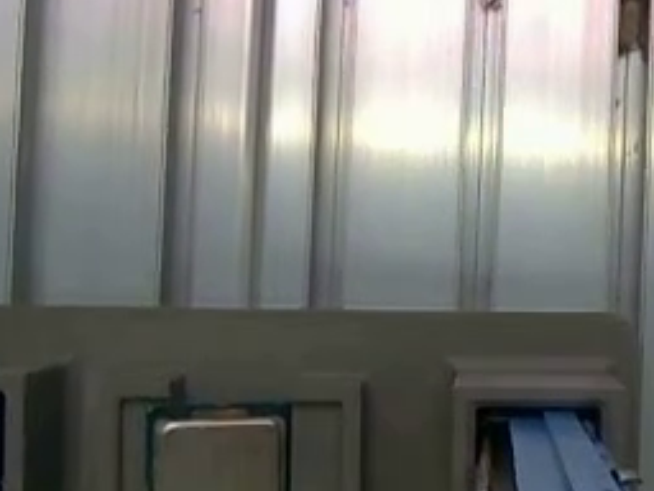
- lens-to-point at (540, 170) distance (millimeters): 268
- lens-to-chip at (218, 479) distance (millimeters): 260
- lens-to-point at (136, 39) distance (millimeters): 285
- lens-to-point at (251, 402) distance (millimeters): 264
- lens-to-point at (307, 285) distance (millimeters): 276
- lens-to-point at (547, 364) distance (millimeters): 247
